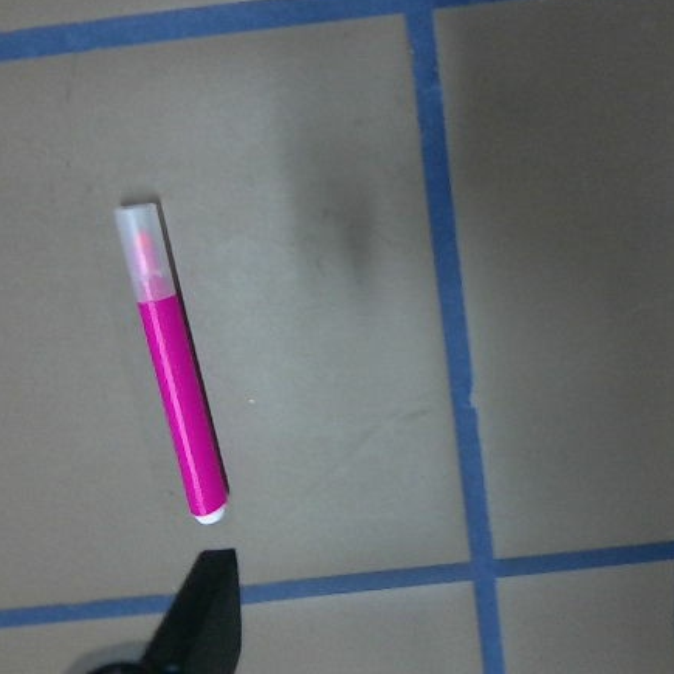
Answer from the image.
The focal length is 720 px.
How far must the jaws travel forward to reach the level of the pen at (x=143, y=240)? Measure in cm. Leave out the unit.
11.6
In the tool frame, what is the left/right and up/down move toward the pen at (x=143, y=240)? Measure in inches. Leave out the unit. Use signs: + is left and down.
4.3, -2.7
